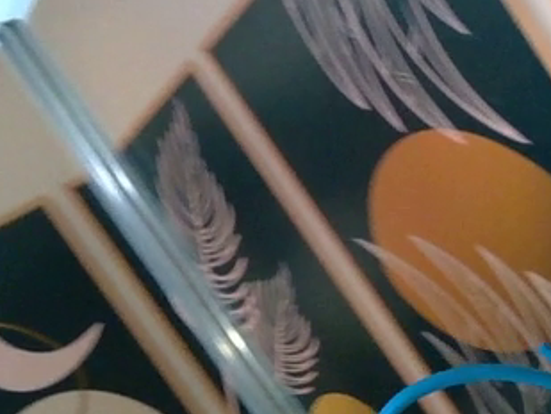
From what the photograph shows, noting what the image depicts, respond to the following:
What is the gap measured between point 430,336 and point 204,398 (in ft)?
1.139

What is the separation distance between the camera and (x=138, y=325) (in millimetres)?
916

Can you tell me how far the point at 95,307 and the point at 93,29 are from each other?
335 millimetres

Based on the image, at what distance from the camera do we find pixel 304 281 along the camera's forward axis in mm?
812

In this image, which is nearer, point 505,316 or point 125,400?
point 505,316

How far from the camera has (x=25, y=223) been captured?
2.915 ft

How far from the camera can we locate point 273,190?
2.538ft

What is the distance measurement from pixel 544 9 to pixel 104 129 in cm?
61.9

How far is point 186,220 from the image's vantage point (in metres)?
0.918

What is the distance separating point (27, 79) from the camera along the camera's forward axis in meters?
0.941

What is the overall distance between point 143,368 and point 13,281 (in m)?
0.186

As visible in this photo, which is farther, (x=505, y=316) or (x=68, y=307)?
(x=68, y=307)

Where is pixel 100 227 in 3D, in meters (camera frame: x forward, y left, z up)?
(0.933, 0.221, -0.026)

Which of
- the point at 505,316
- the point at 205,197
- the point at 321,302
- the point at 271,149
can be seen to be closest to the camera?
the point at 505,316

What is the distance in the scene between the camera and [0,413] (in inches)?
31.71

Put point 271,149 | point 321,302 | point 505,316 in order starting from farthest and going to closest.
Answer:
point 321,302, point 271,149, point 505,316

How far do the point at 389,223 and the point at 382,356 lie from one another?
0.593 feet

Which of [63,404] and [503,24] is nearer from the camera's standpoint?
[503,24]

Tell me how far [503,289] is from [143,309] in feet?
1.591

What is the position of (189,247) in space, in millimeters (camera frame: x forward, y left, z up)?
(940, 109, -52)

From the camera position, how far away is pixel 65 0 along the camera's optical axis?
0.868m

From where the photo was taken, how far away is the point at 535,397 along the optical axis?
654 mm

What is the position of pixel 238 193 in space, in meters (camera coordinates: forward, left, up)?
(0.819, 0.041, 0.015)
